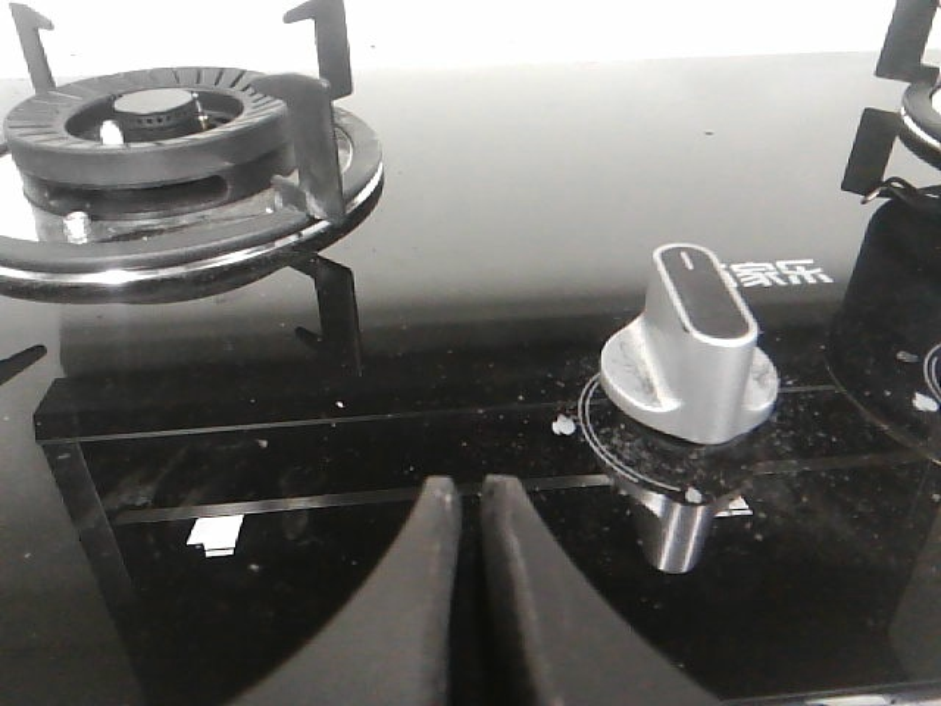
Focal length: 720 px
Q1. Which of the silver knob at pixel x=687, y=368 or the burner at pixel x=187, y=175 could the wrist camera touch with a shorter straight move?
A1. The silver knob.

Q2. Say someone nudges the burner at pixel x=187, y=175 straight away from the middle of the picture. Would it slide left or right?
A2. Left.

Q3. Wiping the photo from its left edge toward its right edge, which gets reached sooner, the burner at pixel x=187, y=175 or the silver knob at pixel x=687, y=368?
A3. The burner.

Q4. If the two were slid sideways, each keeping its distance from the camera, until they overlapped in the picture, which of the silver knob at pixel x=687, y=368 or the burner at pixel x=187, y=175 would be partly hidden?
A4. The burner.

